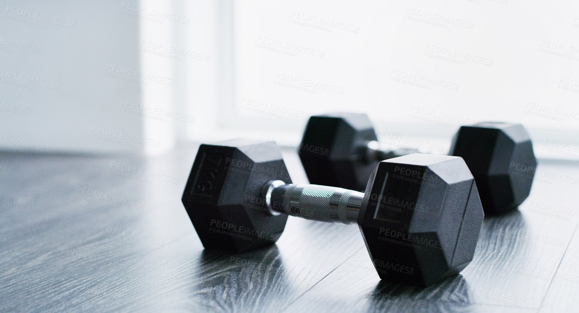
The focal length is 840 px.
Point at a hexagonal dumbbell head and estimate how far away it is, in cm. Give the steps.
Position in the image: (421, 218)
Endpoints: (408, 283), (432, 155)
Size in the image = √((432 − 408)² + (283 − 155)²) = 130 px
Physical size ≈ 10.3 cm
Distance = focal length × physical size / size in the image = 840 × 10.3 / 130 = 66.6 cm
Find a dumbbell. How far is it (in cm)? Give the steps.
Position in the image: (387, 213)
Endpoints: (186, 188), (480, 225)
Size in the image = √((480 − 186)² + (225 − 188)²) = 296 px
Physical size ≈ 24.2 cm
Distance = focal length × physical size / size in the image = 840 × 24.2 / 296 = 68.7 cm
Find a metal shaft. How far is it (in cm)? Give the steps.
Position in the image: (314, 201)
Endpoints: (265, 195), (359, 208)
Size in the image = √((359 − 265)² + (208 − 195)²) = 95 px
Physical size ≈ 8.3 cm
Distance = focal length × physical size / size in the image = 840 × 8.3 / 95 = 73.4 cm
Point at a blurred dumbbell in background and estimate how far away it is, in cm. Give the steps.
Position in the image: (474, 144)
Endpoints: (300, 146), (535, 167)
Size in the image = √((535 − 300)² + (167 − 146)²) = 236 px
Physical size ≈ 25.4 cm
Distance = focal length × physical size / size in the image = 840 × 25.4 / 236 = 90.4 cm
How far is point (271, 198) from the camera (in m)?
0.762
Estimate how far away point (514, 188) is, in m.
0.886
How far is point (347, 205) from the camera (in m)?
0.707
